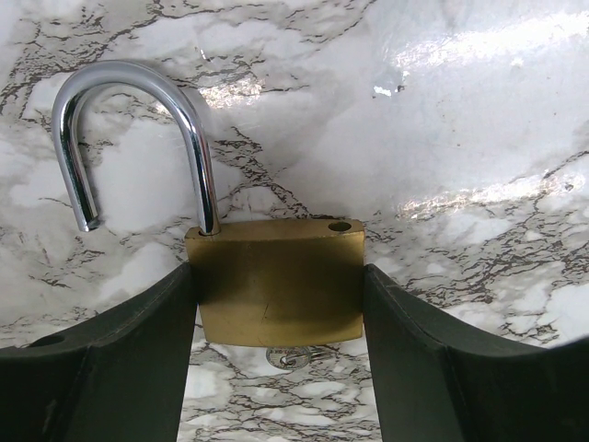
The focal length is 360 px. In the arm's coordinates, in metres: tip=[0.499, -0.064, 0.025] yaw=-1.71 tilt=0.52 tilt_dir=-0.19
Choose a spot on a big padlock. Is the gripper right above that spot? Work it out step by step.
Big padlock: at (281, 280)
Spot straight below the gripper: (281, 270)
Gap right in the picture ≈ 0.000 m
Gap up in the picture ≈ 0.002 m
Picture right, in the arm's axes = (cos(yaw), sin(yaw)) = (cos(-1.71), sin(-1.71)) = (-0.139, -0.990)
Picture up, in the arm's axes = (-sin(yaw), cos(yaw)) = (0.990, -0.139)
Move = gap right * picture right + gap up * picture up = 0.000 * (-0.139, -0.990) + 0.002 * (0.990, -0.139) = (0.002, 0.000) m
New position = tip + move = (0.499, -0.064) + (0.002, 0.000) = (0.501, -0.064) m
Length of the move = sqrt(0.002^2 + 0.000^2) = 0.002 m
Lined up (within 0.02 m)? 0.002 < 0.02, so yes
